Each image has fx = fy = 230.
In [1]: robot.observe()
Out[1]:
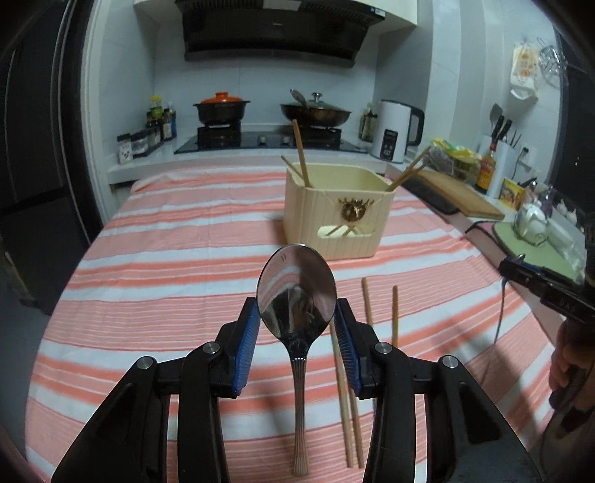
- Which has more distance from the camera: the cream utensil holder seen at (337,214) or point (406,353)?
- the cream utensil holder seen at (337,214)
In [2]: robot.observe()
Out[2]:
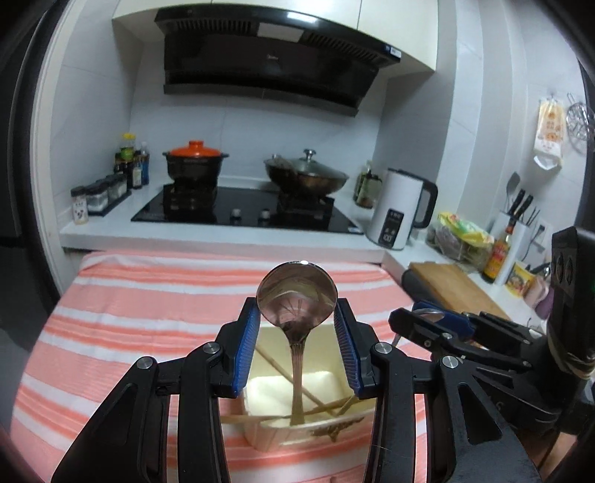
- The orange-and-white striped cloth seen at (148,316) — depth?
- approx. 13.9 in
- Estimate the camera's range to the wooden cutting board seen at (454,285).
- approx. 19.7 in
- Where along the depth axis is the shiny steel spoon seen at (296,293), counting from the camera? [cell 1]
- approx. 4.2 in
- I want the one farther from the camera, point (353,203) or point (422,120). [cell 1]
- point (422,120)
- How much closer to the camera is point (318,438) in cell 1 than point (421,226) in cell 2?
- 20.5 in
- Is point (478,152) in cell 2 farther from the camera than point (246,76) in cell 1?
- no
